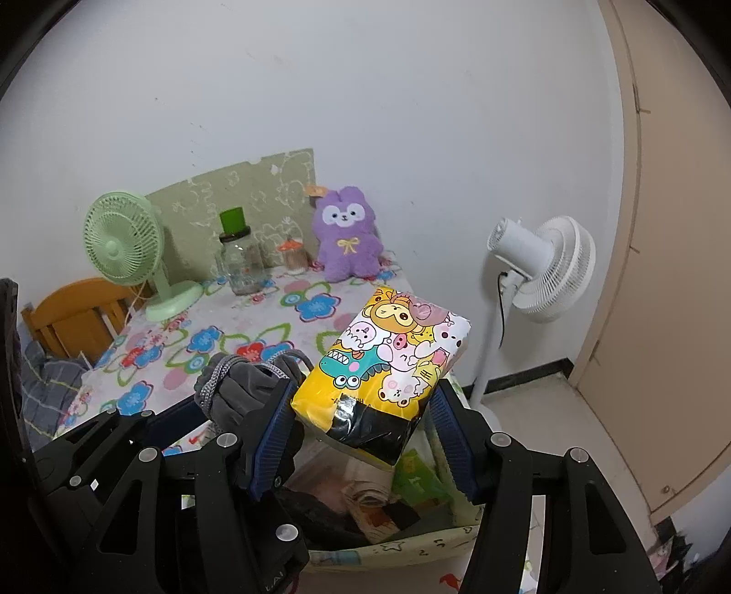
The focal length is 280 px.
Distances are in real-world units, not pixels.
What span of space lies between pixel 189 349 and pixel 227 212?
0.912 ft

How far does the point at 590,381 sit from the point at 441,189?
107.3 cm

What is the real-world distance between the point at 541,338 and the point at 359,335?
3.694 feet

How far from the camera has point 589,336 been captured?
0.928 metres

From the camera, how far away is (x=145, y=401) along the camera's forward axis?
1.075ft

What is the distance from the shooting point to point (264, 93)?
464 mm

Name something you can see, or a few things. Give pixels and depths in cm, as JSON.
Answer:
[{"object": "open fabric storage box", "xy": [389, 546], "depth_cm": 11.0}, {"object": "yellow cartoon-print tissue pack", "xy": [393, 357], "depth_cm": 11.2}]

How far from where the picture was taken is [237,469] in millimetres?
65

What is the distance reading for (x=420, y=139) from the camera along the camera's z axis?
56.8cm

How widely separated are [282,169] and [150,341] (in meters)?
0.482

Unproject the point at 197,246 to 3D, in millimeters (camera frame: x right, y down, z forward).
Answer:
(-441, -177, 641)

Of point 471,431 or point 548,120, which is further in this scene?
point 548,120

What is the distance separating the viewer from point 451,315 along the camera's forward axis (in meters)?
0.120

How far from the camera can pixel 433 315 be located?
12.2 cm

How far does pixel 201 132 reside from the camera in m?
0.485

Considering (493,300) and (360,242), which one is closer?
(360,242)

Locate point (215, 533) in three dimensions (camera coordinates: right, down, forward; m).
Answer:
(-0.032, 0.047, 0.040)

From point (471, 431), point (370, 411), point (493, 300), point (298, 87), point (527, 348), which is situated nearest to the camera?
point (471, 431)
